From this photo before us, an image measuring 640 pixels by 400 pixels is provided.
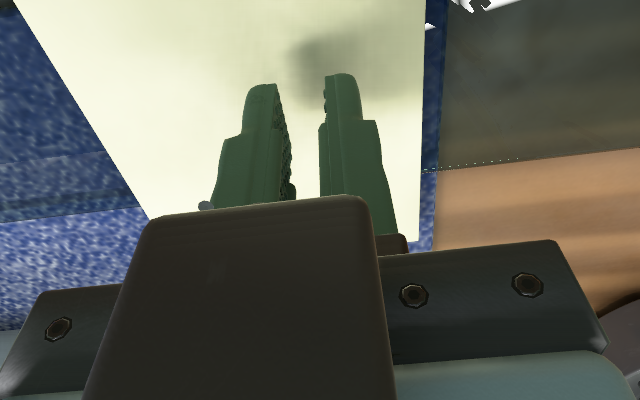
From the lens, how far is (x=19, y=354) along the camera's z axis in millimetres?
72

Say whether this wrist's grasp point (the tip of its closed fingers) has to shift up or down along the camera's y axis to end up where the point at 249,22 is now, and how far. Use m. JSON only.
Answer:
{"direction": "up", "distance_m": 0.032}

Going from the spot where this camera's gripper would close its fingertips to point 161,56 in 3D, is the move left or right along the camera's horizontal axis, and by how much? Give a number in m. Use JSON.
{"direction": "left", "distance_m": 0.055}

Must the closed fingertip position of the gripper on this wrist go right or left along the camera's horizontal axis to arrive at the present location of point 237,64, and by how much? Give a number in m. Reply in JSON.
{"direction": "left", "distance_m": 0.027}

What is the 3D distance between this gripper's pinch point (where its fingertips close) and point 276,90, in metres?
0.016

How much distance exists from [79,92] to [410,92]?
5.22 inches

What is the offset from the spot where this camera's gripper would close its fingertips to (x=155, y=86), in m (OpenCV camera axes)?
(-0.060, -0.014, 0.015)

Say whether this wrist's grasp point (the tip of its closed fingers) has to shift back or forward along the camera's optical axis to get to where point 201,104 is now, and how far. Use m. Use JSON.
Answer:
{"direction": "forward", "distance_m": 0.021}

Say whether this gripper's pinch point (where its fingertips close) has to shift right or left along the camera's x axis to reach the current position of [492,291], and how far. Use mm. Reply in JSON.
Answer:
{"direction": "right", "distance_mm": 32}

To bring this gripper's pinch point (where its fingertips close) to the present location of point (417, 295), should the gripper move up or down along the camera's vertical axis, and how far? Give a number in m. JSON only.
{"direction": "down", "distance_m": 0.047}

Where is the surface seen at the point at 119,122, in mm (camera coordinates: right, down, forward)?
(-85, -33, 181)

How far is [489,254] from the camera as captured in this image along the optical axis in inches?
2.86

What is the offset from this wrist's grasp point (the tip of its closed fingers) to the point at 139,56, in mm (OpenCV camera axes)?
(-63, -22, 6)

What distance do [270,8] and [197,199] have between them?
102 mm

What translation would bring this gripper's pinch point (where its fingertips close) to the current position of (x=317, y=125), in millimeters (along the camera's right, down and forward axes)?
(4, -1, 29)

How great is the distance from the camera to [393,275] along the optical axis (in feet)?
0.237

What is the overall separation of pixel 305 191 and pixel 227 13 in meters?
0.090

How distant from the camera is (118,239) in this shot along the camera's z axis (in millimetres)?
257

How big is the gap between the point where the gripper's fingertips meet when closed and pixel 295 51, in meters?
0.025

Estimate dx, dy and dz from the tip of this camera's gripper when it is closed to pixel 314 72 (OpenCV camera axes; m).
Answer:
(0.003, -0.018, 0.012)
